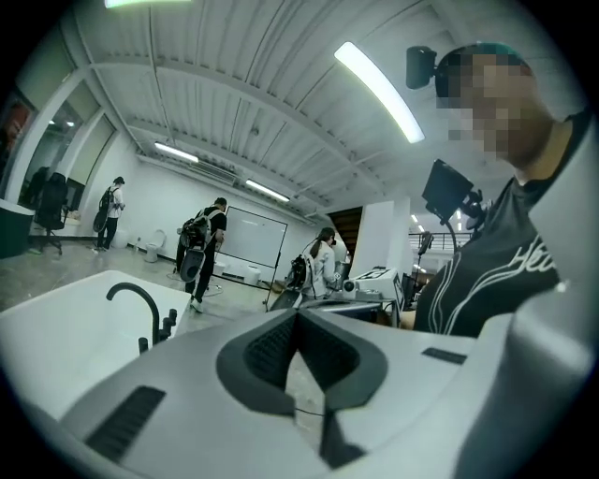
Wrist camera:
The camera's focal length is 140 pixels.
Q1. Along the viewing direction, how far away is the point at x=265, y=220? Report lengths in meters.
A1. The point at x=265, y=220 sits about 2.506 m away.

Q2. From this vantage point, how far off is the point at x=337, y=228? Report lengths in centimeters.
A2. 407.9 cm, roughly.

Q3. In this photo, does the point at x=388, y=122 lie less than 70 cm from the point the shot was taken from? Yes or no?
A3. no

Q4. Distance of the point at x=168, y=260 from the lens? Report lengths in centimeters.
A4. Looks like 293.0 cm.

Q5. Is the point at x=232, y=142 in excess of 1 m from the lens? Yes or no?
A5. yes

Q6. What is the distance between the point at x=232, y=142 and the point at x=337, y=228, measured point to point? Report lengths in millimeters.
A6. My estimate is 3394 mm.

